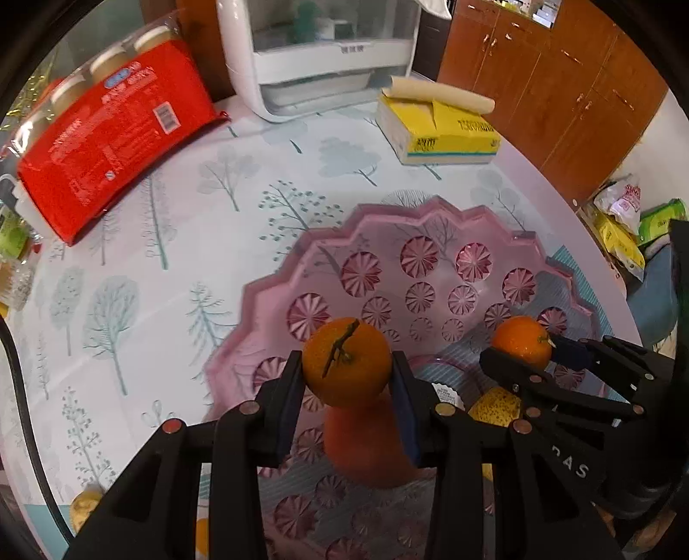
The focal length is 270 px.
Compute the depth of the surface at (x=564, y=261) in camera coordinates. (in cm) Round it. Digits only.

23

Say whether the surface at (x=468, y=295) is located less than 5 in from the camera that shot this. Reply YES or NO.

NO

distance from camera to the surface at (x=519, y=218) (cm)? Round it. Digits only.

25

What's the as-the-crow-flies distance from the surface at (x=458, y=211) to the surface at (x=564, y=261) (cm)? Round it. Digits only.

20

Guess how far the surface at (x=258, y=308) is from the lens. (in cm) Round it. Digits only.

13

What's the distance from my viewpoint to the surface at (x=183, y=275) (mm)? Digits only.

209

